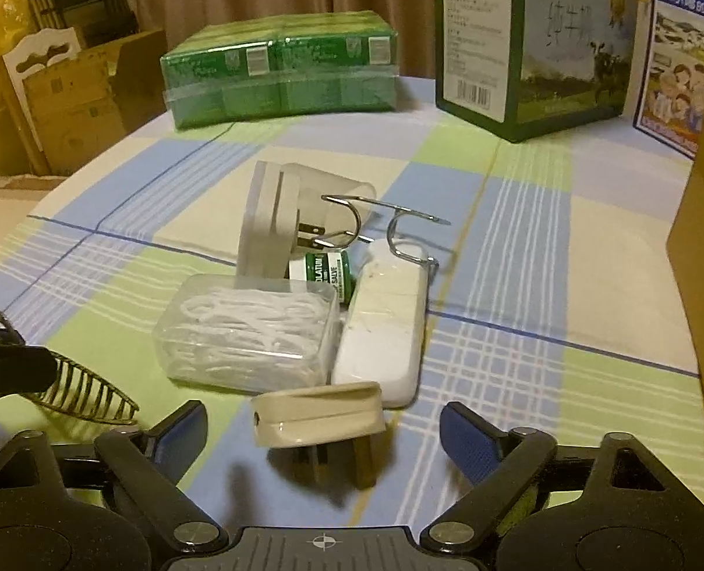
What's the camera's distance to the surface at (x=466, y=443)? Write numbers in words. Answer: twelve centimetres
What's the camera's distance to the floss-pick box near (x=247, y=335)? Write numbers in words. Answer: twenty centimetres
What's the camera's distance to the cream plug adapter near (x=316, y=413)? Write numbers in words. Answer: fifteen centimetres
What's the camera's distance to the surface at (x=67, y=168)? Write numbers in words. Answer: one hundred eight centimetres
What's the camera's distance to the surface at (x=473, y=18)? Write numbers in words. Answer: thirty-seven centimetres
